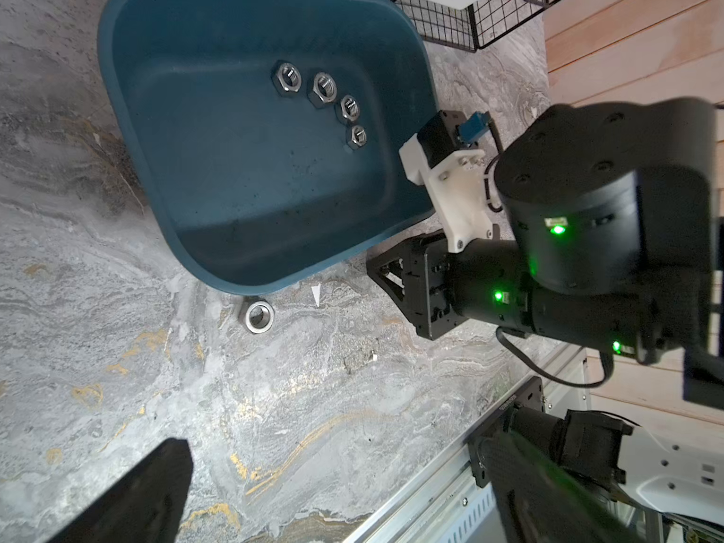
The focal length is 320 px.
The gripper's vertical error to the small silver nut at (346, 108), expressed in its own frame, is 7.7 centimetres up.
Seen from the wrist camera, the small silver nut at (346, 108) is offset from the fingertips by 0.6 centimetres to the right.
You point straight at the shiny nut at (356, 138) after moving 1.5 centimetres to the right and 5.3 centimetres up.
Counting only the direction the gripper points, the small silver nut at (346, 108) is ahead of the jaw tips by 26.1 centimetres.
